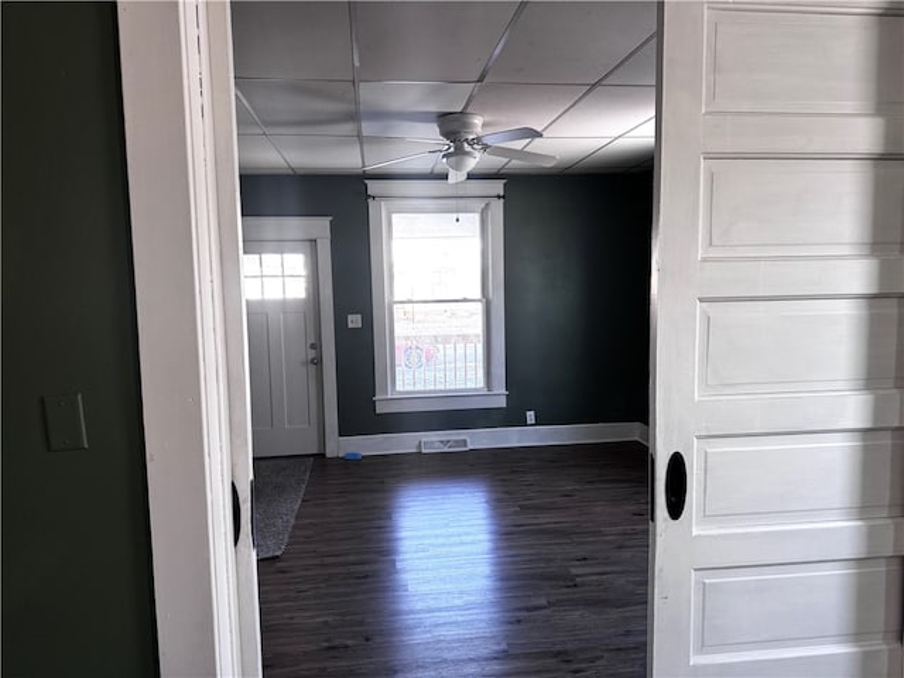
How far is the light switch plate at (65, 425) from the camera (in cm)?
94.9
